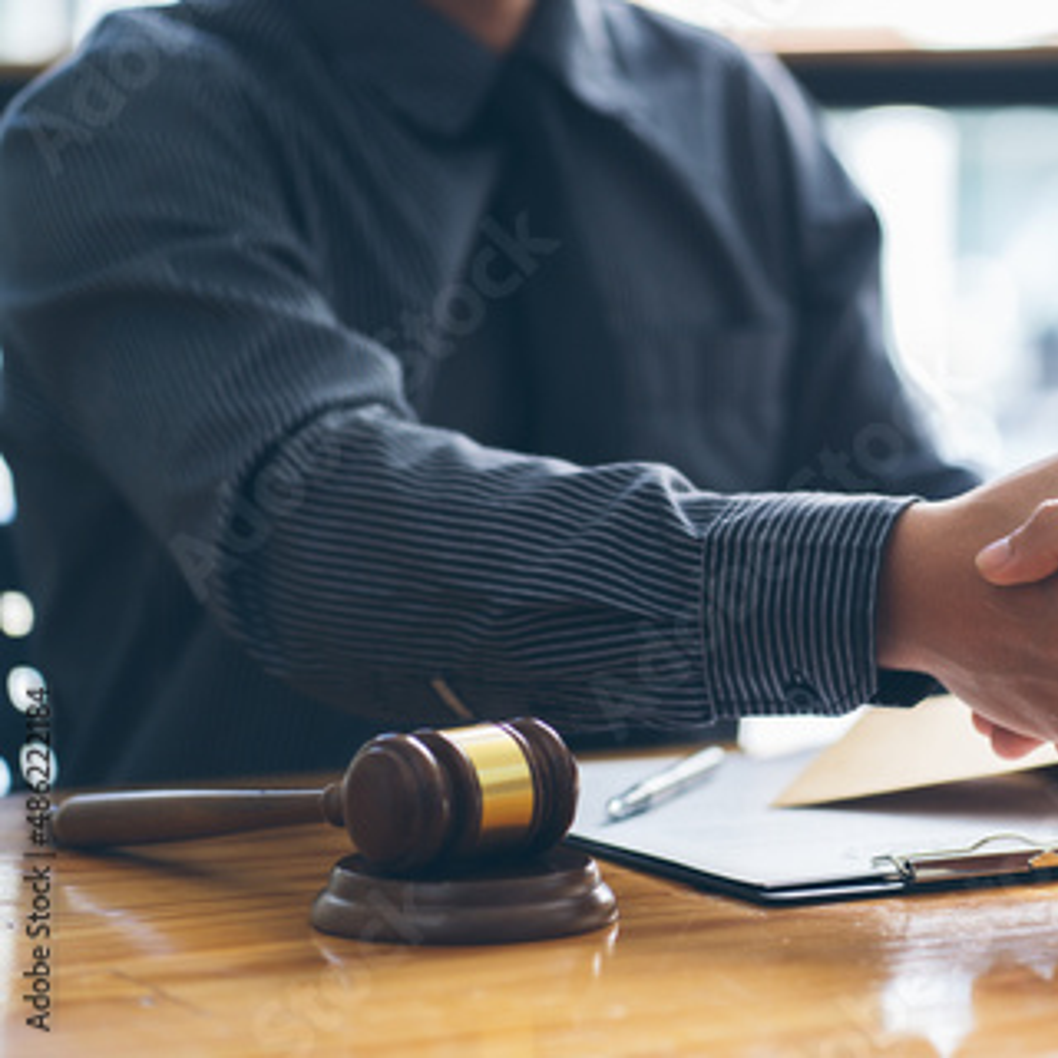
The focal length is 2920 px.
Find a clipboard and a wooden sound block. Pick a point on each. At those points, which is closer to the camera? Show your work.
Clipboard: pixel (894, 834), depth ≈ 109.5 cm
Wooden sound block: pixel (467, 900), depth ≈ 97.7 cm
Comparison: 97.7 < 109.5
Closer: wooden sound block
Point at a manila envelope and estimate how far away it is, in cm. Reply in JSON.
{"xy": [904, 755], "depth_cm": 118.6}
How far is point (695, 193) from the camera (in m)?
1.620
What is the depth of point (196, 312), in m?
1.325
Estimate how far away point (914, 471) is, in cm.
161.5
